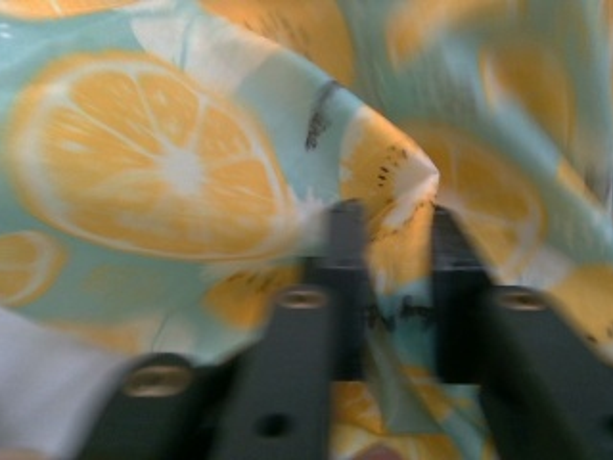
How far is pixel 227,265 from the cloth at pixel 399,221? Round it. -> I'd say 0.05m.
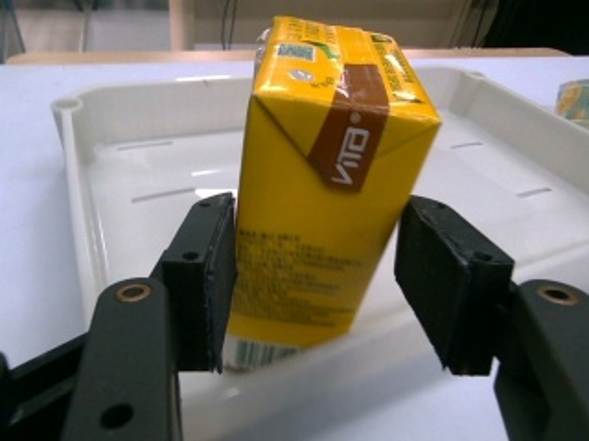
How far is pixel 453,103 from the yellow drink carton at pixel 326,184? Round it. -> I'd say 0.31m.
